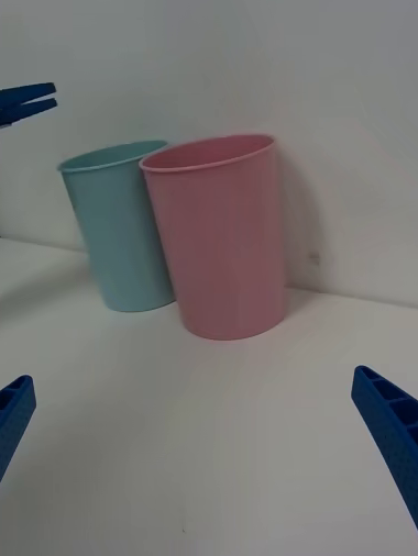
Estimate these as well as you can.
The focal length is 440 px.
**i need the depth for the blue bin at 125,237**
22.9 inches

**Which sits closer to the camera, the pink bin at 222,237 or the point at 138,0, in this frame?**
the pink bin at 222,237

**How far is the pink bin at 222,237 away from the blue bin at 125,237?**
6.6 inches

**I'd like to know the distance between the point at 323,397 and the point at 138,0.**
21.6 inches

